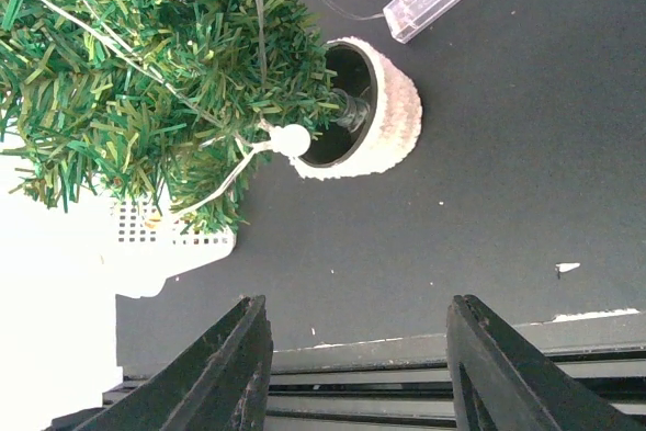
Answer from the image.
**Question:** Keeping the tree at (165, 47) where it is, which way must the pot at (378, 114) be moved to reach it, right or left? Return JSON.
**Answer:** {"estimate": "left"}

**Question:** Would moving the gripper ahead by 4.3 centimetres leave its fingertips short of the tree at (165, 47)? Return JSON.
**Answer:** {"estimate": true}

**Question:** Tell me if the pot at (378, 114) is up or down from the tree at (165, 47) in this photo. Return JSON.
**Answer:** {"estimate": "down"}

**Question:** Does sliding the pot at (378, 114) across to the tree at (165, 47) bring it closer to the camera or take it farther from the camera? Return JSON.
**Answer:** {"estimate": "closer"}

